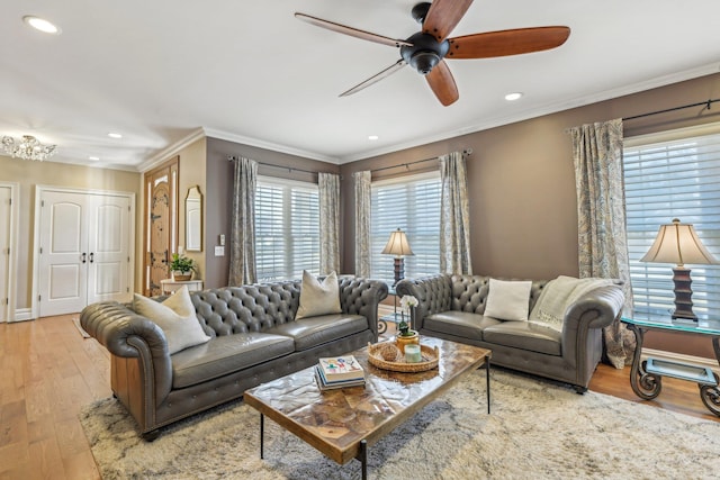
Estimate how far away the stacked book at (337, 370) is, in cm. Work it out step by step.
Opposite edges: (315, 375), (363, 368)
Actual size ~ 28.6 cm
Size in pixels = sqrt((363 - 315)**2 + (375 - 368)**2) = 49 px
Focal length ~ 330 px
Distance from the camera = focal length * actual size / size in pixels = 330 * 28.6 / 49 = 192.6 cm
